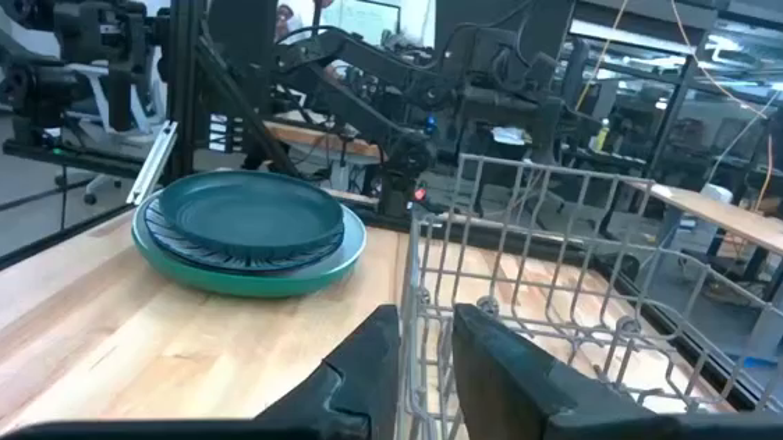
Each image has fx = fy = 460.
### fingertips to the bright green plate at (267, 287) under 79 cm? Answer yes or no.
yes

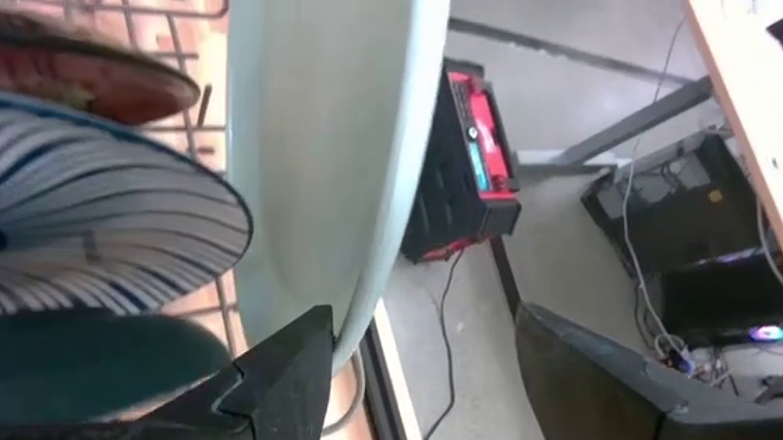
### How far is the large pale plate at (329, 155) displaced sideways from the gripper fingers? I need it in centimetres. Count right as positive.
-3.1

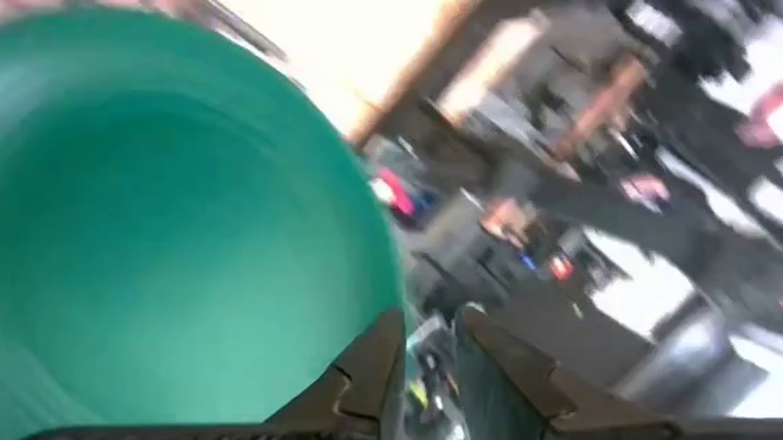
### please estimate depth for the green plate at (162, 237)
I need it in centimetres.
18.1

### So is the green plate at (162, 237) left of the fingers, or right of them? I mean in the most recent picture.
left

